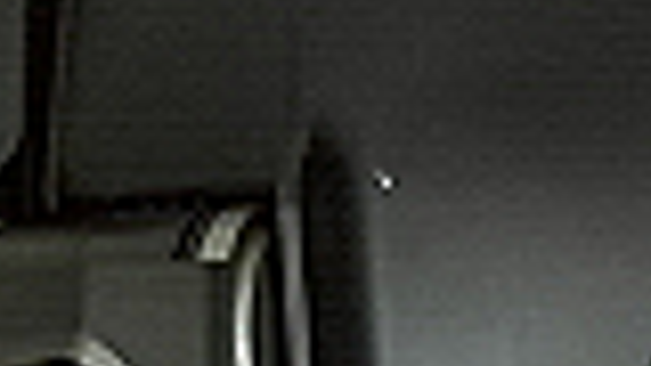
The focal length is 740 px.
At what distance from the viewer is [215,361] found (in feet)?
1.109

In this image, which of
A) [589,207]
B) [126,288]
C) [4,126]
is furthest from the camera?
[4,126]

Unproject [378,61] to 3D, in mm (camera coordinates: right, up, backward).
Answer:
(29, 67, -401)

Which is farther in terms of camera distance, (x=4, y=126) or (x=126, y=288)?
(x=4, y=126)

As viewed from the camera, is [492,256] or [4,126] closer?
[492,256]

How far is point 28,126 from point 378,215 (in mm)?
245

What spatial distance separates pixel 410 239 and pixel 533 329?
0.074 meters

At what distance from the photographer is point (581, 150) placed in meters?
0.380

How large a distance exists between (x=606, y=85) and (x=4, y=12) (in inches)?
15.03

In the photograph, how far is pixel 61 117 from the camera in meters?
0.497

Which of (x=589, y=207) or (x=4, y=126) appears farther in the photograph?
(x=4, y=126)

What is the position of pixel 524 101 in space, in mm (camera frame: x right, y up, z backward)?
(104, 43, -387)

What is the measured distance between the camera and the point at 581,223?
1.242 feet

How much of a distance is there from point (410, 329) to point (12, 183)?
0.271 m

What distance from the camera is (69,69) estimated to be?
0.503 meters

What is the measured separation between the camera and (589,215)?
1.240 ft

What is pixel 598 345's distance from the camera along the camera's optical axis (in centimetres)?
37.3

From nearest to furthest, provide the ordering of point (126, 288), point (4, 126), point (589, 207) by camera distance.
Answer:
point (126, 288)
point (589, 207)
point (4, 126)

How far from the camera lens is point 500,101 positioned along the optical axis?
0.389 m

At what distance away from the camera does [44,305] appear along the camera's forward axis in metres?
0.277

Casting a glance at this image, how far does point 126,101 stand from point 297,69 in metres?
0.141

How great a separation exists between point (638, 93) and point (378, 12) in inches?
5.51

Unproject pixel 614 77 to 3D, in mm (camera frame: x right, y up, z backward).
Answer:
(146, 54, -378)
